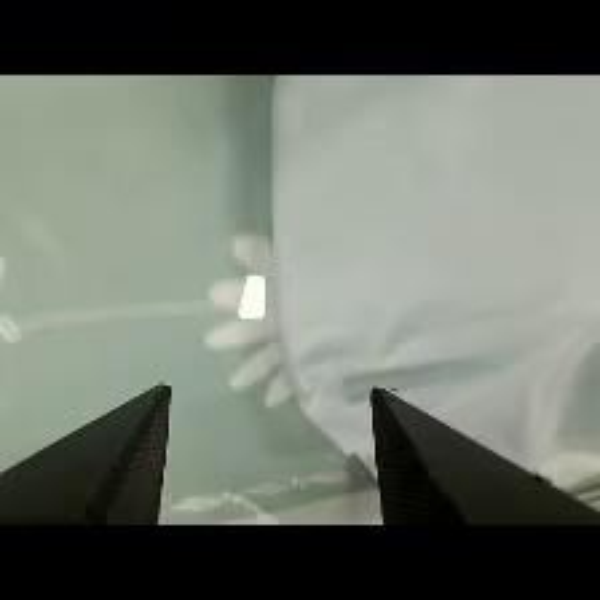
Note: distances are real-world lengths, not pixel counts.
est. distance the spot at pixel 186,322 to the spot at pixel 424,127 = 4.5 inches
estimated depth of the spot at pixel 89,135 = 7.5 inches
depth to the spot at pixel 424,127 = 9.3 inches
the spot at pixel 448,140 range from camera = 9.5 inches
the spot at pixel 587,360 depth (from camera) = 14.2 inches
the spot at pixel 180,258 range from camera = 8.9 inches
the spot at pixel 186,322 camera depth = 9.5 inches
